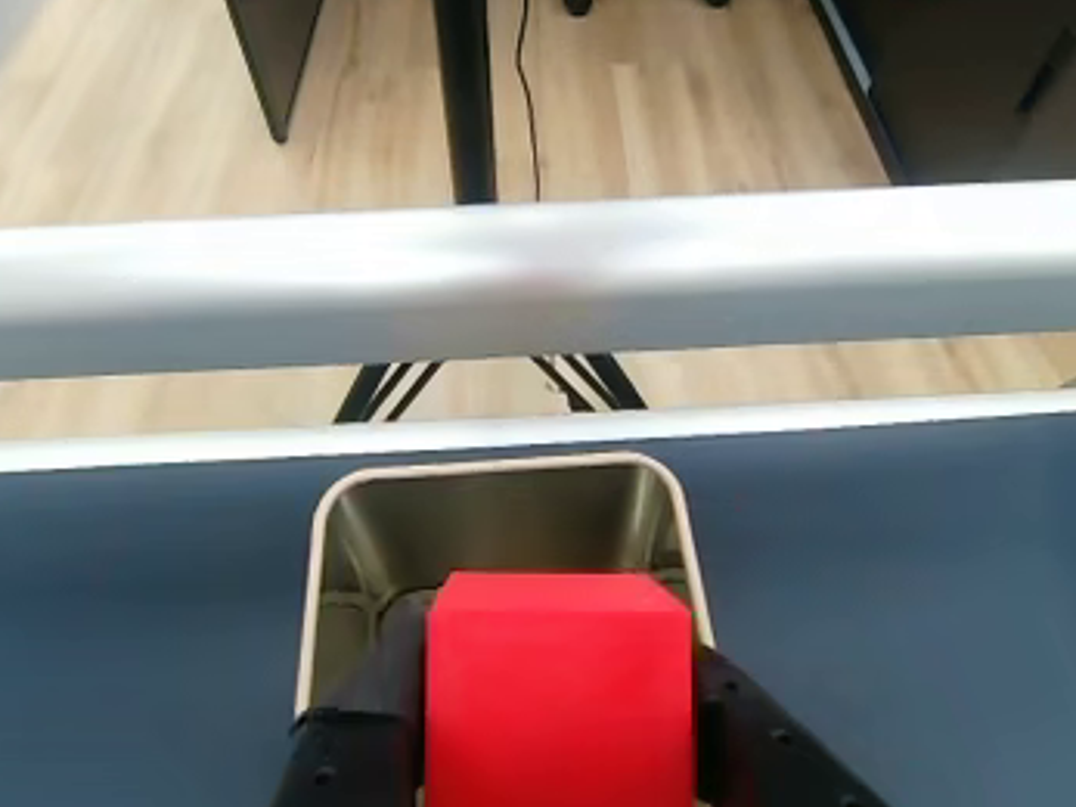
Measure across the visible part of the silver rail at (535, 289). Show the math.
Actual span ≈ 4.1 cm
Edge pixels: (533, 205), (538, 350)
Span in the image = √((538 − 533)² + (350 − 205)²) = 145 px
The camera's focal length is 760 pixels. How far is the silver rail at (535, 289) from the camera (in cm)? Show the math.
Distance = focal length × actual span ÷ span in the image = 760 × 4.1 ÷ 145 = 21.5 cm
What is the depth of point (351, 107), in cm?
171.6
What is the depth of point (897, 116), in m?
1.50
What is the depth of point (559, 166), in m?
1.60
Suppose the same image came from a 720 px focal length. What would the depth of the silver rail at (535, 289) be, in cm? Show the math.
Distance = focal length × actual span ÷ span in the image = 720 × 4.1 ÷ 145 = 20.4 cm
